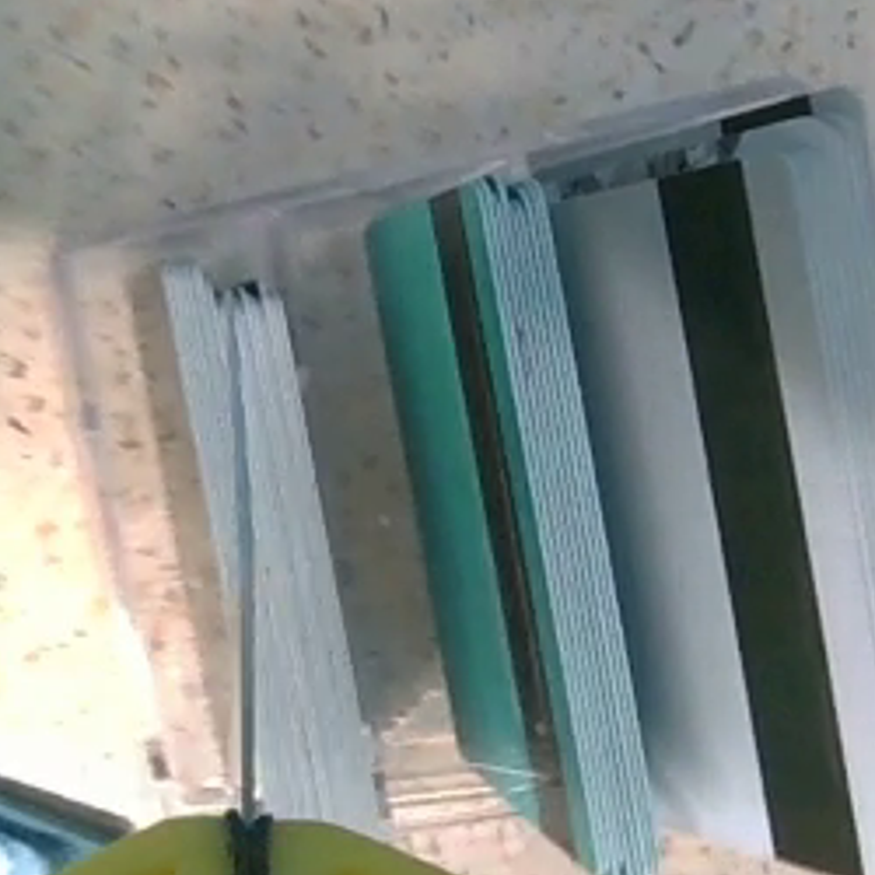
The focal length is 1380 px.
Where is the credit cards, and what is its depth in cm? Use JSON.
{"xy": [656, 530], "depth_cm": 16.8}
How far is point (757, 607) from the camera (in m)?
0.161
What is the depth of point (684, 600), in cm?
16.8
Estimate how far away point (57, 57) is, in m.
0.240
